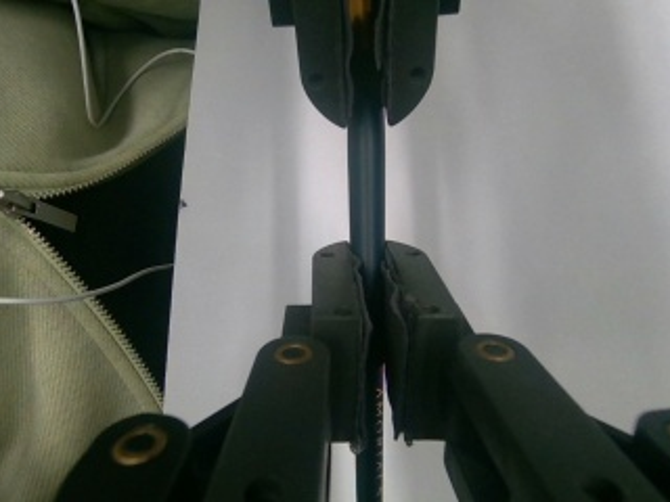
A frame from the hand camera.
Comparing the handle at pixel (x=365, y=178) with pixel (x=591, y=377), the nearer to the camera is the handle at pixel (x=365, y=178).
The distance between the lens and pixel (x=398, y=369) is 8.1 centimetres.
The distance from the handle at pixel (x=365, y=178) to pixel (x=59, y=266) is 15.7 centimetres.
